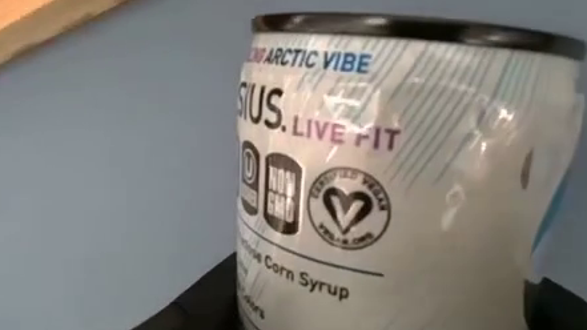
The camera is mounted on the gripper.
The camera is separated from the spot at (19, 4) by 137 millimeters.
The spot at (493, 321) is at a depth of 62 millimeters.
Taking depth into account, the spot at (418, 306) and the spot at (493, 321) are 13 millimeters apart.
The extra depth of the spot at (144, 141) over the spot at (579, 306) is 69 millimeters.
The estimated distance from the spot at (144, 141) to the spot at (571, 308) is 121 millimeters.
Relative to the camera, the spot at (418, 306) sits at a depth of 59 millimeters.
